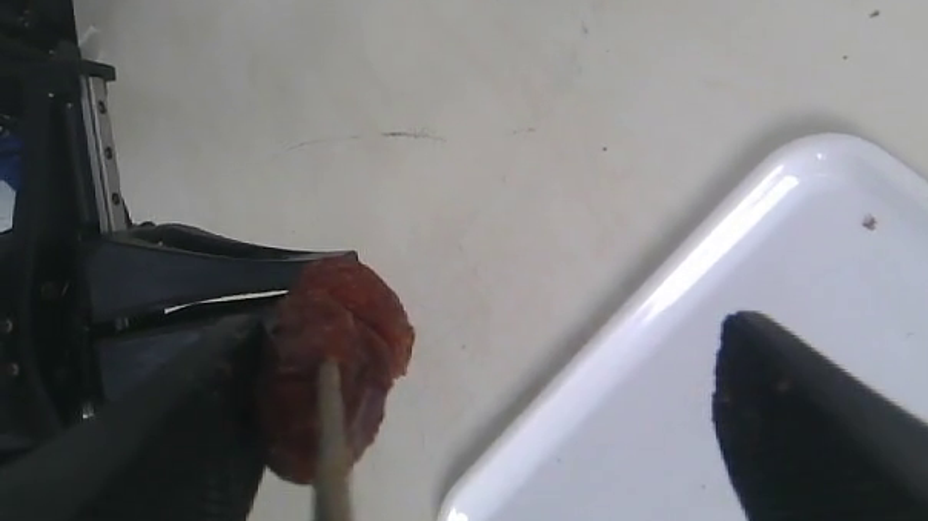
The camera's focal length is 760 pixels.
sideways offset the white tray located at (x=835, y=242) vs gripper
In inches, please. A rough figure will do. 5 inches to the right.
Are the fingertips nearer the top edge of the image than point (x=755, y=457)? Yes.
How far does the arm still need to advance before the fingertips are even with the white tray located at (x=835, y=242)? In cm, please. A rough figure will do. Around 15 centimetres.
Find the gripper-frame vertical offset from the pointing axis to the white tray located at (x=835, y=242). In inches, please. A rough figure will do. 2 inches down.
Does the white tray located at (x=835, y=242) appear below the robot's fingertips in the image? No.
